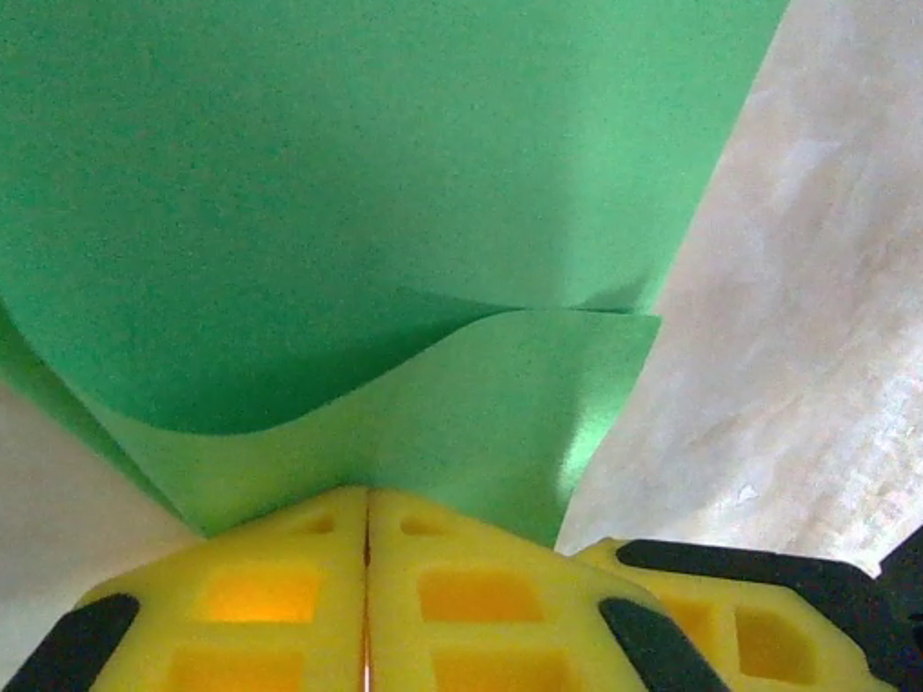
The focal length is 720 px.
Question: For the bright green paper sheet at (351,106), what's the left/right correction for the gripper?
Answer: 2 mm left

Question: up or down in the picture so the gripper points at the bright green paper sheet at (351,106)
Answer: Up

